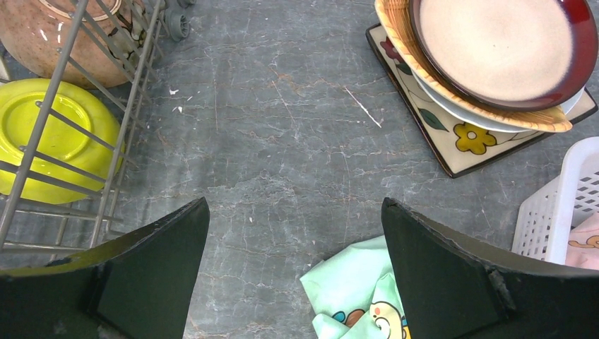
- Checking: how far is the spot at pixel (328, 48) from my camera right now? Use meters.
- 0.392 meters.
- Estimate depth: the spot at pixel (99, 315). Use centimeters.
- 6.8 centimeters.
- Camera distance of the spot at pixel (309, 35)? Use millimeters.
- 396 millimeters.
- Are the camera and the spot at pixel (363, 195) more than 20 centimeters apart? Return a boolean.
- True
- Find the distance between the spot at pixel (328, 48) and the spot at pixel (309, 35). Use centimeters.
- 3.0 centimeters.
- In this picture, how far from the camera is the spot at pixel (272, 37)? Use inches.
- 15.5 inches.
